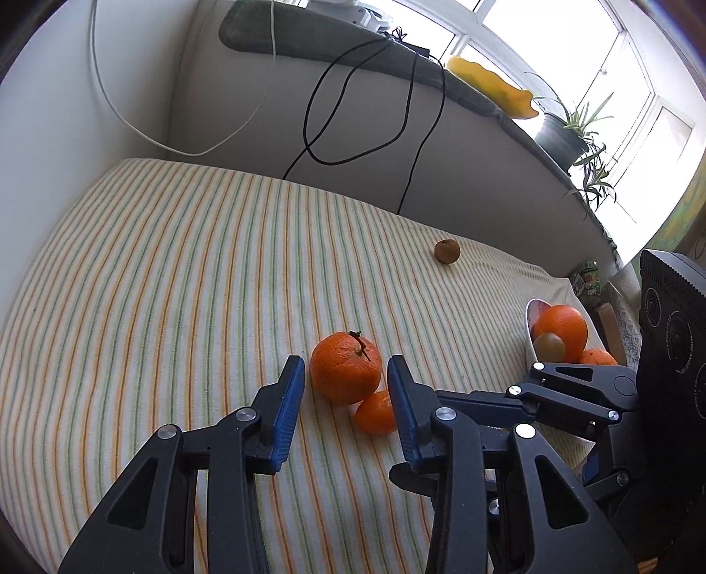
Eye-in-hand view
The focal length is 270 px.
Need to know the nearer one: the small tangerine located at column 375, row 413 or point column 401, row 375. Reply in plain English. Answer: Between the small tangerine located at column 375, row 413 and point column 401, row 375, the lens is nearest to point column 401, row 375.
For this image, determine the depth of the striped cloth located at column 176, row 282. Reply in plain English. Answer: Relative to the camera, the striped cloth located at column 176, row 282 sits at a depth of 0.136 m.
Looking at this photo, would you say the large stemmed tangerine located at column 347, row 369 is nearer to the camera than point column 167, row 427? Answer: no
